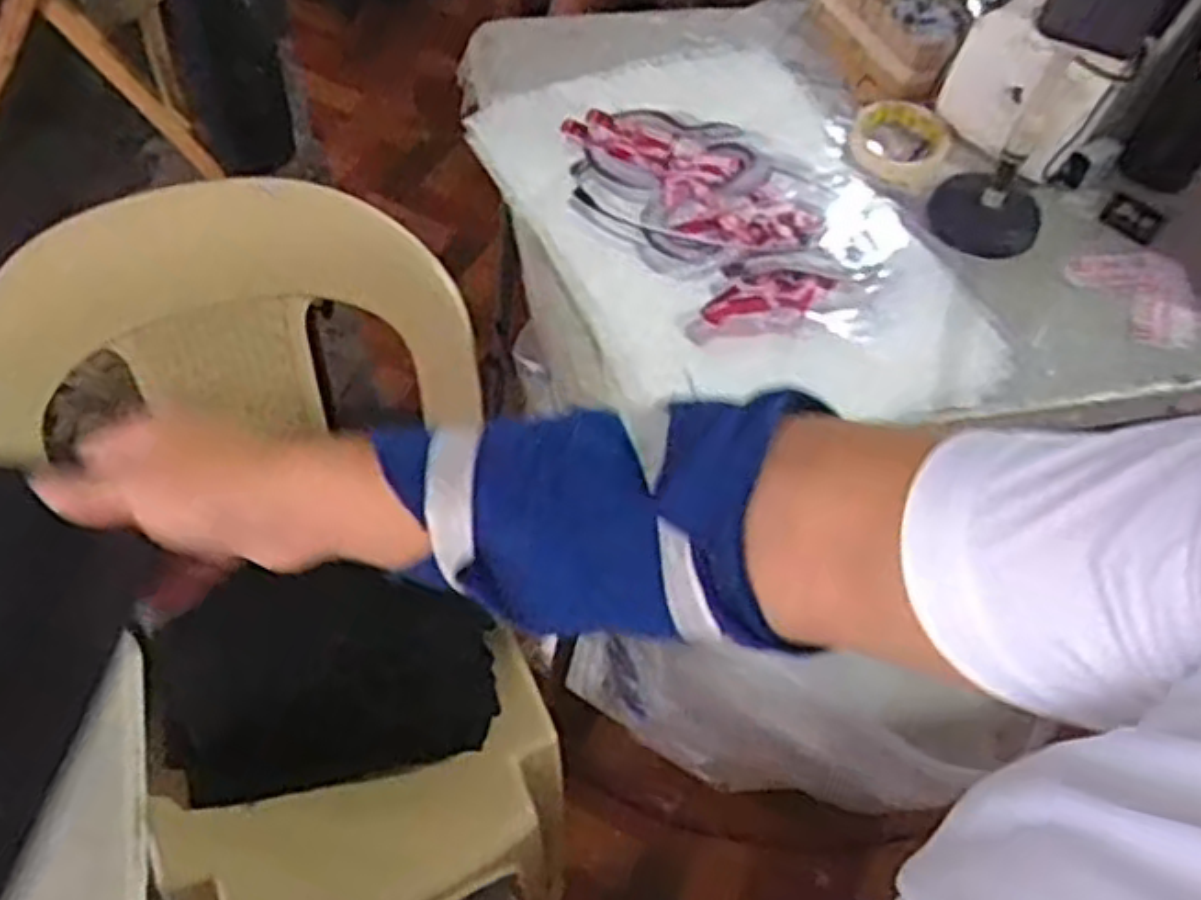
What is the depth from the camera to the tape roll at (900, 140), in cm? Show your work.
Opposite edges: (847, 145), (953, 145)
True size across the view ~ 11.5 cm
Size in the image = 953 - 847 = 106 px
Focal length ~ 1040 px
Depth = focal length * true size / size in the image = 1040 * 11.5 / 106 = 112.8 cm
